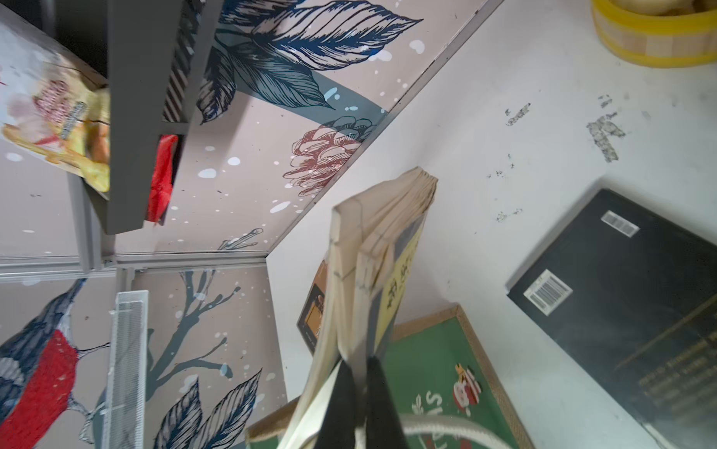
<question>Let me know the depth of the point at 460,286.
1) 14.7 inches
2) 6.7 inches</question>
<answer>1</answer>
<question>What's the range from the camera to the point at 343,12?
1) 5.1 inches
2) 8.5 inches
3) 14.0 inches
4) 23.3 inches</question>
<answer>3</answer>
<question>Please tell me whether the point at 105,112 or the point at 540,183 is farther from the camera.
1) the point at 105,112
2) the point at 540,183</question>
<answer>2</answer>
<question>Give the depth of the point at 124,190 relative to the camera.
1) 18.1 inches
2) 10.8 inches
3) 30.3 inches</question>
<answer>2</answer>
